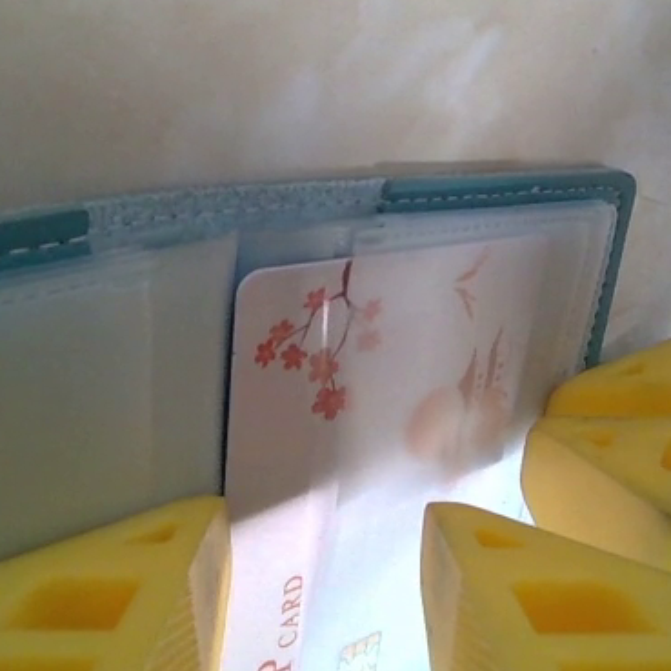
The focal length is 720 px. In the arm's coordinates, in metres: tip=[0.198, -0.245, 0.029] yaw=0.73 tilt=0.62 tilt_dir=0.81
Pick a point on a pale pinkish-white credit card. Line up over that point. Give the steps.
Pale pinkish-white credit card: pixel (370, 357)
Where the gripper would land: (293, 500)
Gap right in the image ≈ 0.013 m
Gap up in the image ≈ 0.018 m
Image right, in the arm's axes = (cos(yaw), sin(yaw)) = (cos(0.73), sin(0.73)) = (0.745, 0.667)
Image up, in the arm's axes = (-sin(yaw), cos(yaw)) = (-0.667, 0.745)
Move = gap right × image right + gap up × image up = 0.013 × (0.745, 0.667) + 0.018 × (-0.667, 0.745) = (-0.002, 0.022) m
Goal = tip + move = (0.198, -0.245) + (-0.002, 0.022) = (0.196, -0.223) m
Length of the move = √((-0.002)² + 0.022²) = 0.022 m
Lined up before moving (within 0.02 m)? 0.022 ≥ 0.02, so no
